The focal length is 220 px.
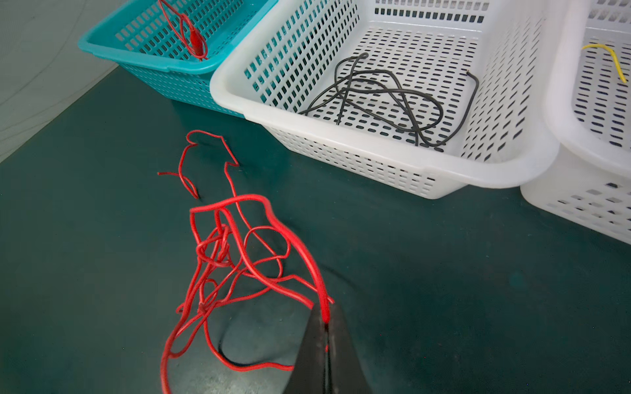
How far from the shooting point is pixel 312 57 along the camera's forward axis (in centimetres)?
29.9

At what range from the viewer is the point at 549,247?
192 millimetres

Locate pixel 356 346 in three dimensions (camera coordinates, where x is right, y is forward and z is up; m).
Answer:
(0.024, 0.182, -0.121)

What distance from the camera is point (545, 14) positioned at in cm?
18.8

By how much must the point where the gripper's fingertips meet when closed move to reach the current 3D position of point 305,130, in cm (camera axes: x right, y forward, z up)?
(-1.3, 6.3, 9.0)

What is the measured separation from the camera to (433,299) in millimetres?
189

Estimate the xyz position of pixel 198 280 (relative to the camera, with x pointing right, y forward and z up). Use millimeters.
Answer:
(-131, 227, -87)

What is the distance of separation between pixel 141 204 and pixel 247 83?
209 mm

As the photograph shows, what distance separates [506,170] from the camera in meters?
0.12

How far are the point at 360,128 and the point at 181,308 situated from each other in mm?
271

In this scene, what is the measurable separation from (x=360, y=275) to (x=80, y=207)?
387mm

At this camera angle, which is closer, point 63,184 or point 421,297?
point 421,297

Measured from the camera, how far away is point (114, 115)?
392 millimetres

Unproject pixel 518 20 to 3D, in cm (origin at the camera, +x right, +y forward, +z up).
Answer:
(20.8, 24.0, 17.3)

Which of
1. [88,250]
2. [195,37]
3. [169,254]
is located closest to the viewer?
[169,254]

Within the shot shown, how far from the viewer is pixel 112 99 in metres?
0.42

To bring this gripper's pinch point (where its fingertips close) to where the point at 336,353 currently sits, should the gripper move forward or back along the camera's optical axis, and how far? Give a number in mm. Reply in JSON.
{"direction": "back", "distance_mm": 27}

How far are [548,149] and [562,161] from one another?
0.04 meters

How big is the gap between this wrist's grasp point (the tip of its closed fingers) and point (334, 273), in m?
0.12

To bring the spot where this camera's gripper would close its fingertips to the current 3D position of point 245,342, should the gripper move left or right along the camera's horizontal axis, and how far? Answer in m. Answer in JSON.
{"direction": "left", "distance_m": 0.071}

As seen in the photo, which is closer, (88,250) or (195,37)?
(88,250)

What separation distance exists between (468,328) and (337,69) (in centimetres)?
33.7

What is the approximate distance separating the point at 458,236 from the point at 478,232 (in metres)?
0.02

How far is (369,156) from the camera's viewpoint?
14.2cm

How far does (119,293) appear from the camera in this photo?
23.7 cm

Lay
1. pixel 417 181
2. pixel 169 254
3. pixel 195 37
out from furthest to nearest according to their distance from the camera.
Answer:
pixel 195 37 > pixel 169 254 > pixel 417 181

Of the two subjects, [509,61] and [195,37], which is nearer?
[509,61]
